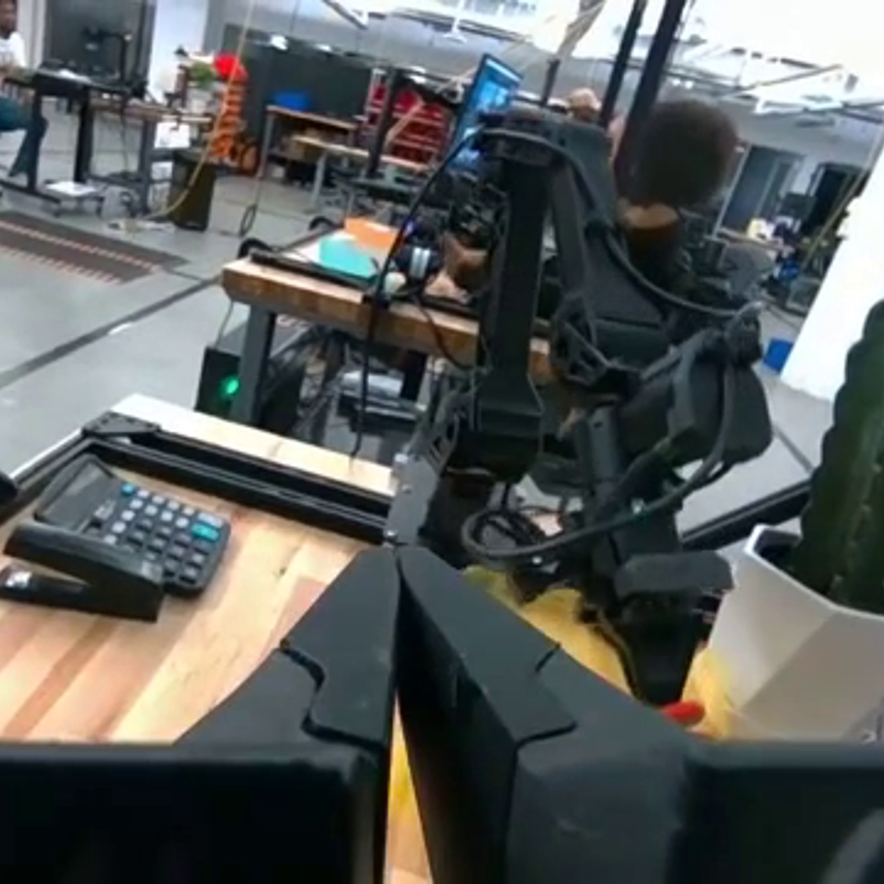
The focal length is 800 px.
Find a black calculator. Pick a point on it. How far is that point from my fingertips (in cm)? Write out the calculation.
Where the fingertips would meet: at (408, 587), depth: about 11.0 cm
Black calculator: at (96, 504), depth: about 65.8 cm
Ahead = object depth - fingertip depth = 65.8 - 11.0 = 54.8 cm
Right of the fingertips: about -20.7 cm
Down from the fingertips: about 2.7 cm
Distance = sqrt(ahead^2 + right^2 + down^2) = sqrt(54.8^2 + (-20.7)^2 + 2.7^2) = 58.6 cm
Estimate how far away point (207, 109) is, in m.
5.225
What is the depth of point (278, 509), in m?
0.776
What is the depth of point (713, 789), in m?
0.036
